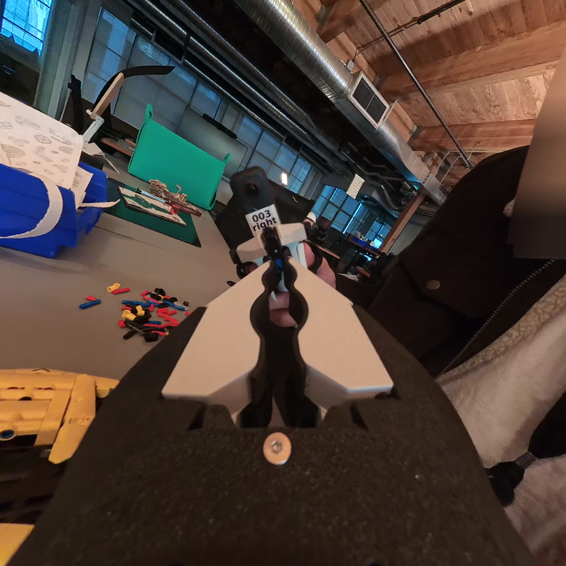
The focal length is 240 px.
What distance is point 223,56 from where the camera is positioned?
443.9 cm

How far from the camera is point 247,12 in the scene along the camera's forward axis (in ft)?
8.922

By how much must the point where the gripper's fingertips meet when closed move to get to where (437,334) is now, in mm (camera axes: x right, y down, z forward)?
(179, 74, 122)

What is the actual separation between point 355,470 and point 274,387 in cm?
27.8

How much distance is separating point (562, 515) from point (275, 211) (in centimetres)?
37.1

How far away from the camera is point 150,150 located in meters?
1.092

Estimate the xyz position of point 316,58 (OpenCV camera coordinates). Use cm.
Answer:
(41.6, -279.0, 295.1)

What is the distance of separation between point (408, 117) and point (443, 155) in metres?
0.967

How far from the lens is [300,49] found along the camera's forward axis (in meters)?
2.907

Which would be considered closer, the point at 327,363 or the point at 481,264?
the point at 327,363

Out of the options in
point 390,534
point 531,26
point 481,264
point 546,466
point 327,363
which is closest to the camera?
point 390,534

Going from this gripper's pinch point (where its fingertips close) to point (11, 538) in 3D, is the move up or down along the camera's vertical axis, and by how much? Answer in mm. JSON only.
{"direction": "down", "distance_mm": 102}

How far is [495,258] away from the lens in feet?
0.834

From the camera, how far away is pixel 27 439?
134 millimetres

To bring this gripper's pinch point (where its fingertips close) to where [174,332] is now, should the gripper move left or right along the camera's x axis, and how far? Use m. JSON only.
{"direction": "left", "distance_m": 0.038}

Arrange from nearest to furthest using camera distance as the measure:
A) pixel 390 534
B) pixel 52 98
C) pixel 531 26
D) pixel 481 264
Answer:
pixel 390 534 → pixel 481 264 → pixel 531 26 → pixel 52 98

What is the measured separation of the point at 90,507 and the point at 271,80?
578.7cm

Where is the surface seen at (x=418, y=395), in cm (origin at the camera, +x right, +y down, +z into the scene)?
(3.6, 3.0, 6.4)

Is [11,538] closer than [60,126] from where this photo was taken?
Yes

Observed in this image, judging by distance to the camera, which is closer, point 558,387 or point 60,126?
point 558,387

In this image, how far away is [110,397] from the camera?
6.3 centimetres

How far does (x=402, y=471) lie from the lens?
4.7cm

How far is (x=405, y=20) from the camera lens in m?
2.802

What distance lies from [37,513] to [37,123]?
1.684ft

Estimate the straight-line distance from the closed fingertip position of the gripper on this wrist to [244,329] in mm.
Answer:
76

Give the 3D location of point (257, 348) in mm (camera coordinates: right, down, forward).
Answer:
(-8, 21, 77)

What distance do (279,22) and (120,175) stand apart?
3101 millimetres
